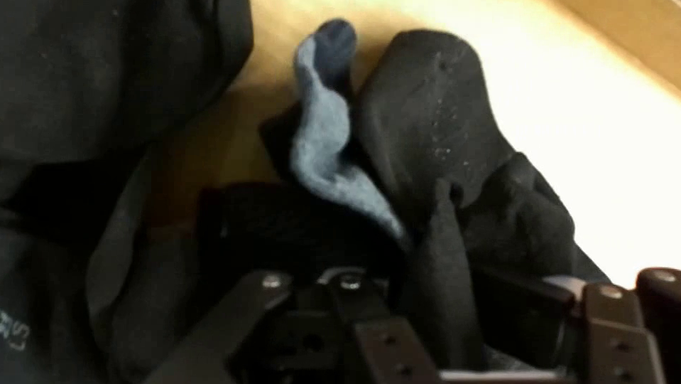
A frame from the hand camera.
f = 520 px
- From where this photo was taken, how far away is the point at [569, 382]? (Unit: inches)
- 3.5 in from the camera.
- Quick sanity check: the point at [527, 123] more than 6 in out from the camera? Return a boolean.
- true
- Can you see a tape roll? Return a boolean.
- false
